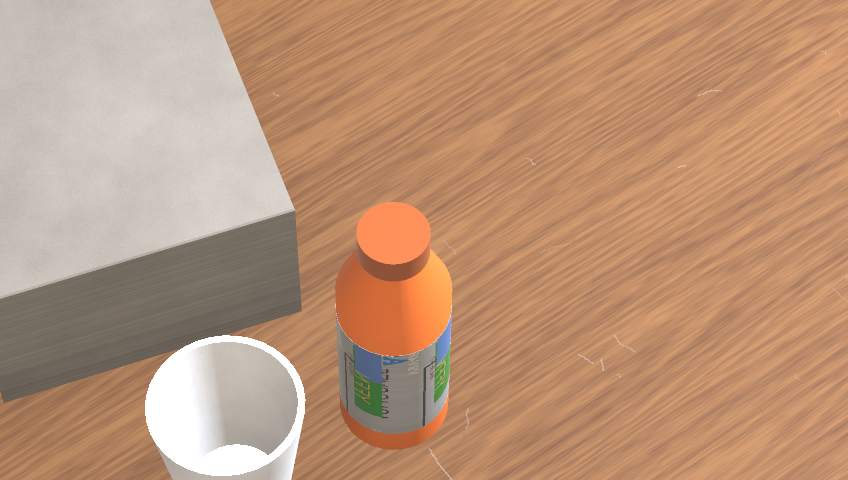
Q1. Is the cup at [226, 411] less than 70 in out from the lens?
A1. yes

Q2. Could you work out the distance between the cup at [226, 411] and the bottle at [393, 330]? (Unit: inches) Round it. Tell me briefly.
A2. Just about 4 in.

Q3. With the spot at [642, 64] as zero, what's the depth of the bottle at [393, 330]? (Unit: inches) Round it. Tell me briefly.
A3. Something like -8 in.

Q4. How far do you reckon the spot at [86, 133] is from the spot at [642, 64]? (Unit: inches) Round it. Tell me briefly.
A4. Roughly 11 in.

